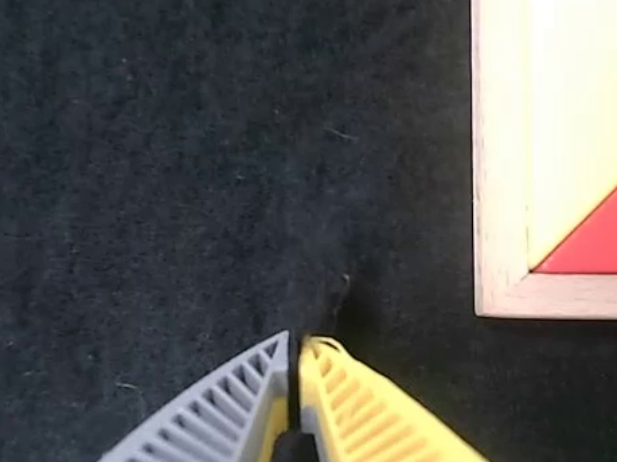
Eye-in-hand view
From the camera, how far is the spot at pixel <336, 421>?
103 mm.
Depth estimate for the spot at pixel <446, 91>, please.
145 mm.
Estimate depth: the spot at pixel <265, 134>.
148 mm.
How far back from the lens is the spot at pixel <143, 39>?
155 mm.
